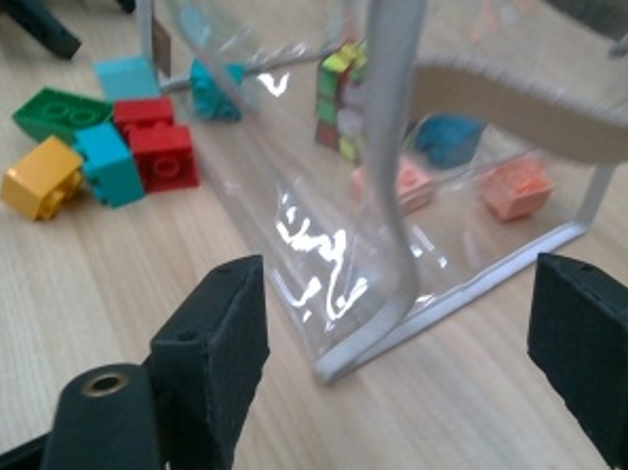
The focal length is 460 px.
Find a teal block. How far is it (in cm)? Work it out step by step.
Pixel: (125, 74)
Endpoints: (100, 83), (154, 74)
Size in pixels = √((154 − 100)² + (83 − 74)²) = 55 px
Actual size ≈ 3.1 cm
Depth = focal length × actual size / size in pixels = 460 × 3.1 / 55 = 25.9 cm
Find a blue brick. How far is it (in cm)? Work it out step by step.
Pixel: (110, 173)
Endpoints: (95, 127), (121, 205)
Size in pixels = √((121 − 95)² + (205 − 127)²) = 82 px
Actual size ≈ 4.3 cm
Depth = focal length × actual size / size in pixels = 460 × 4.3 / 82 = 24.1 cm
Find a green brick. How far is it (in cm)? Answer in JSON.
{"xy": [57, 112], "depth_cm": 26.7}
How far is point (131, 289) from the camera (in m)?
0.227
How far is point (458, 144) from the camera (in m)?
0.305
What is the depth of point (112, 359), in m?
0.205
